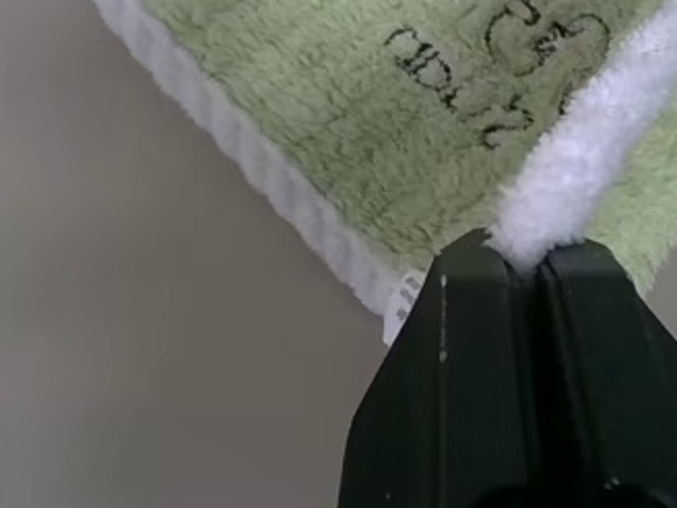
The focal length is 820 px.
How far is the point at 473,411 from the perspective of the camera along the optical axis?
0.208ft

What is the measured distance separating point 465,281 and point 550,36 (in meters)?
0.105

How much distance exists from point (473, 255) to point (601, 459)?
0.091ft

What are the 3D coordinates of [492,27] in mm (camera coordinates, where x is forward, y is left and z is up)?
(164, -32, 47)

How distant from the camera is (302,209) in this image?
15.8 cm

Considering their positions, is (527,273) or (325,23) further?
(325,23)

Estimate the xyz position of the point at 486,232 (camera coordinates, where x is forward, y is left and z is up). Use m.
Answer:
(0.087, -0.016, 0.002)

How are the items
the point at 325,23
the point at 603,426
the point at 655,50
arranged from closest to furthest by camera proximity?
the point at 603,426
the point at 655,50
the point at 325,23

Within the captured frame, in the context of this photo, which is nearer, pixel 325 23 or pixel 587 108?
pixel 587 108

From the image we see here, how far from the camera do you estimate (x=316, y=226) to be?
15.7cm

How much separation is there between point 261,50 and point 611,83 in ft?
0.290

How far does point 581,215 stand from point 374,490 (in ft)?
0.131

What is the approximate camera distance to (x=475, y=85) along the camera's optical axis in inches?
6.32

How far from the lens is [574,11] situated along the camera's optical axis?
166 millimetres

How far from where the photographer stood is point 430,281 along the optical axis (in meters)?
0.078

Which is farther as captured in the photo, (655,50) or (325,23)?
(325,23)

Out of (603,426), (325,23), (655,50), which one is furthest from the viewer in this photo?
(325,23)

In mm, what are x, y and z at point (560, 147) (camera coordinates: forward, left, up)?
(88, -24, 12)

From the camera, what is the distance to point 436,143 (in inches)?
6.19

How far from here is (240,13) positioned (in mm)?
162

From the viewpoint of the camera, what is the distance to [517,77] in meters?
0.161

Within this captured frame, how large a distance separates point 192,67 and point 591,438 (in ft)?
0.402
